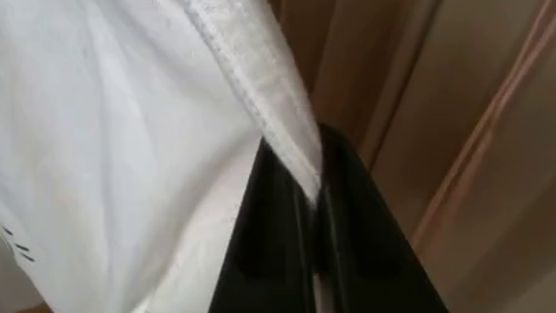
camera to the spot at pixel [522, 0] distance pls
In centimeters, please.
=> Roughly 68.9 centimeters from the viewpoint.
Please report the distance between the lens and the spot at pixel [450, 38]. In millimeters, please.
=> Approximately 782 millimeters.
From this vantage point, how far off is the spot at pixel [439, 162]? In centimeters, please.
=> I'd estimate 100.7 centimeters.
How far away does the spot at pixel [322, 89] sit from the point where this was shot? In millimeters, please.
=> About 1144 millimeters from the camera.
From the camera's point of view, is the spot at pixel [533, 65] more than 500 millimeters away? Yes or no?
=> yes
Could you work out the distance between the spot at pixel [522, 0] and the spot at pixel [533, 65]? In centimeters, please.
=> roughly 10.2 centimeters
